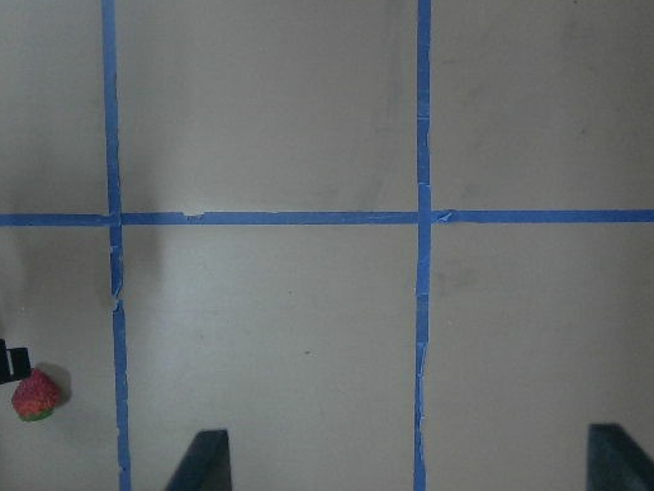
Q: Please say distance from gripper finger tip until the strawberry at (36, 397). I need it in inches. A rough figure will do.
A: ~16 inches
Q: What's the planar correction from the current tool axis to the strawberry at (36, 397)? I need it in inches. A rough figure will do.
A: 10 inches to the left; 4 inches down
